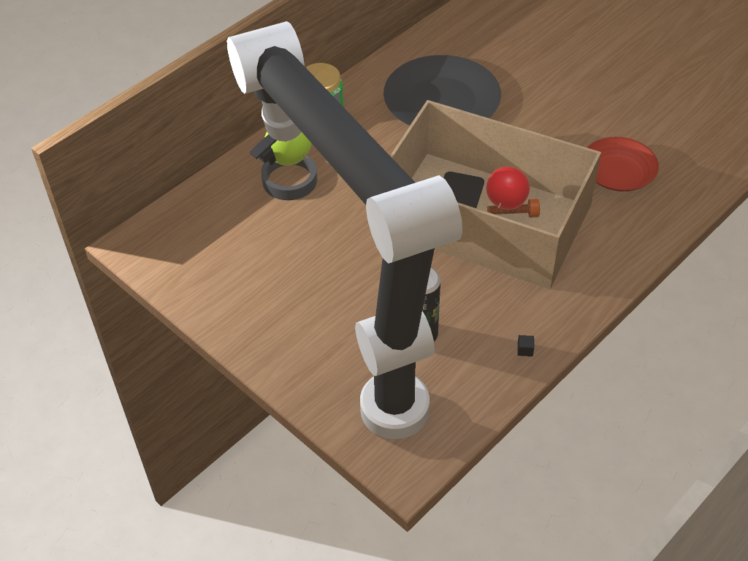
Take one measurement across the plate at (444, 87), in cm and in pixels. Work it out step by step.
True size: about 20.9 cm
Edges: (383, 93), (497, 83)
Size in the image = sqrt((497 - 383)^2 + (93 - 83)^2) = 114 px
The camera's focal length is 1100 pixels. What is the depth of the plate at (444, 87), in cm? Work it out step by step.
Distance from the camera = focal length * true size / size in the image = 1100 * 20.9 / 114 = 201.7 cm
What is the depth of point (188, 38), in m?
3.553
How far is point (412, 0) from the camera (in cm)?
213.6
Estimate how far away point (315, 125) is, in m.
1.293
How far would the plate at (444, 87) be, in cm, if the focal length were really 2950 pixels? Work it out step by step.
Distance from the camera = focal length * true size / size in the image = 2950 * 20.9 / 114 = 540.8 cm
